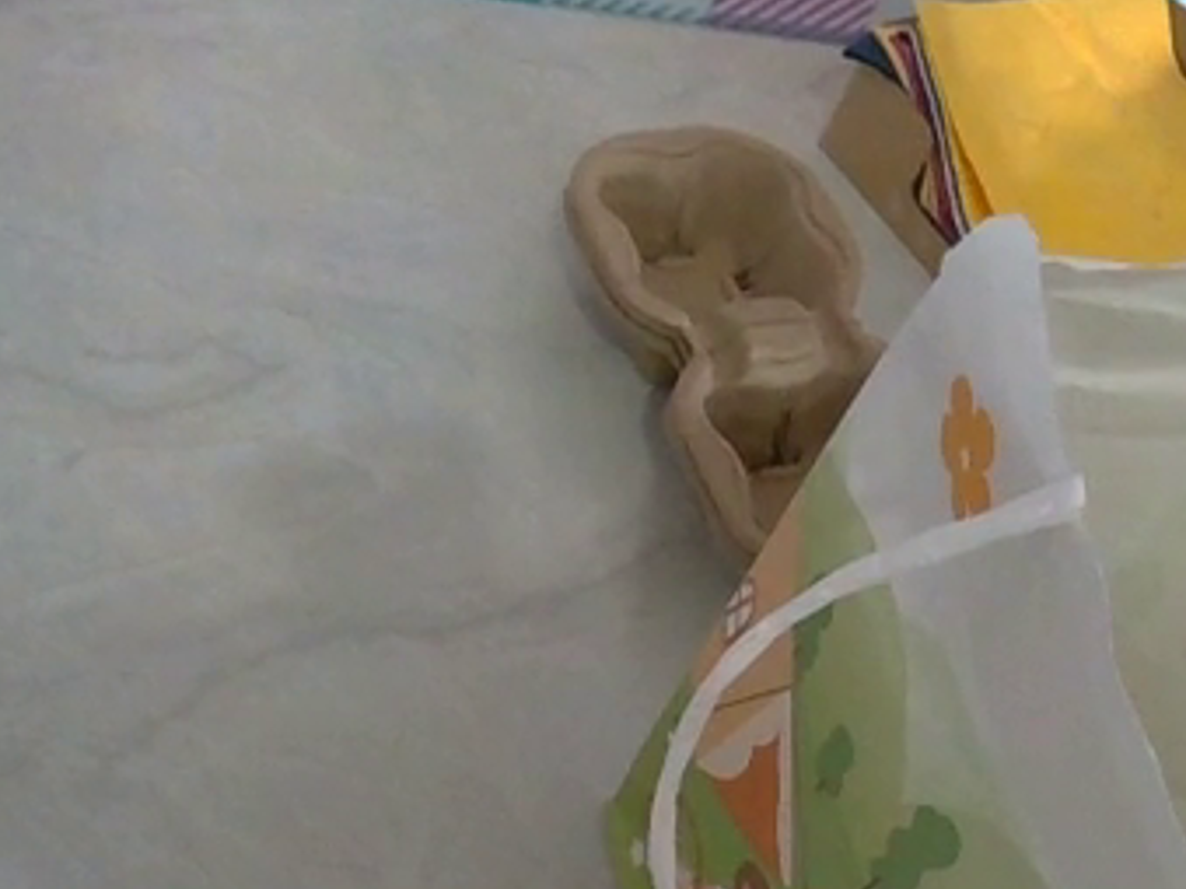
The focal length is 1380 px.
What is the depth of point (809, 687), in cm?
29.2
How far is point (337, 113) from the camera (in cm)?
58.4
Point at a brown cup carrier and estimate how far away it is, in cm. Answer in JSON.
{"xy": [722, 257], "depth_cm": 56.7}
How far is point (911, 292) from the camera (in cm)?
61.4
